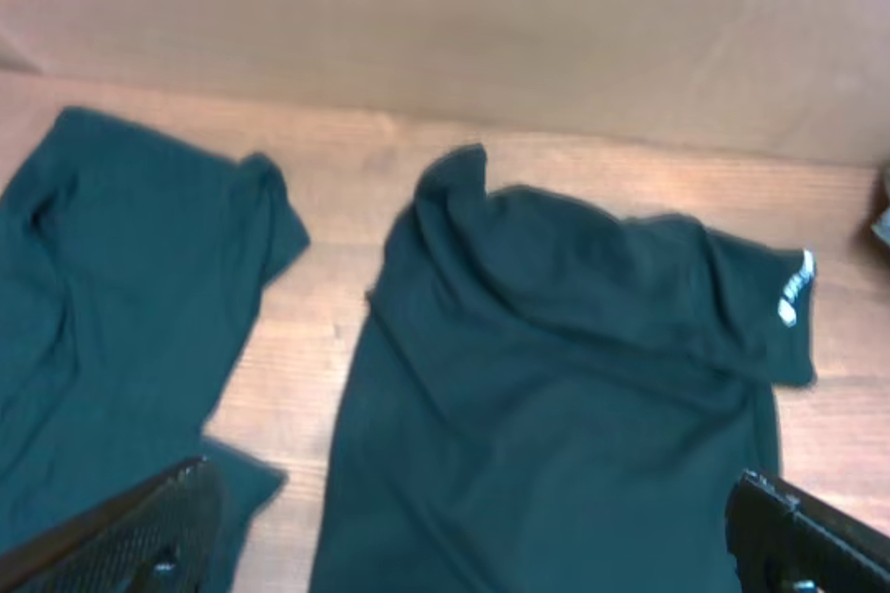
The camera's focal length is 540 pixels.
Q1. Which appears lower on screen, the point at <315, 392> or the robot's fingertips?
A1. the robot's fingertips

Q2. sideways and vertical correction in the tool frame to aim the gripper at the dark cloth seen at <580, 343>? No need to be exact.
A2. 10 cm right, 20 cm down

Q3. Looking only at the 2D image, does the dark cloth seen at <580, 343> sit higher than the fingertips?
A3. yes

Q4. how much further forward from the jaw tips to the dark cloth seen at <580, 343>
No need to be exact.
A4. 38 cm

